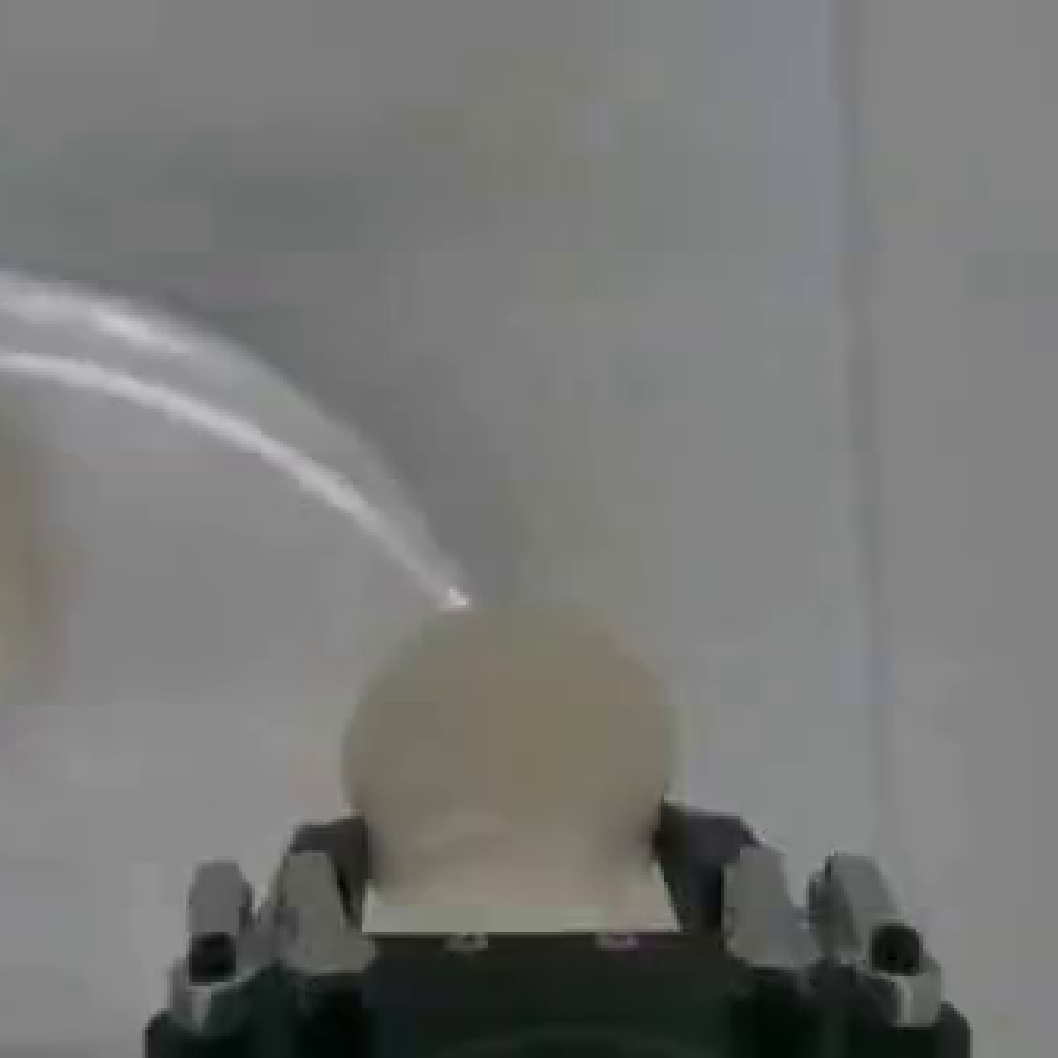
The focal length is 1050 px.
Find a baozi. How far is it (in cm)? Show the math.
Location: (505, 741)
Endpoints: (344, 769), (672, 769)
Apparent span = 672 - 344 = 328 px
Actual span: about 6.0 cm
Depth = focal length * actual span / apparent span = 1050 * 6.0 / 328 = 19.2 cm
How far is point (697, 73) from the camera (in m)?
0.351
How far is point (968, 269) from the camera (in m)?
0.373
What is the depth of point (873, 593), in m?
0.369
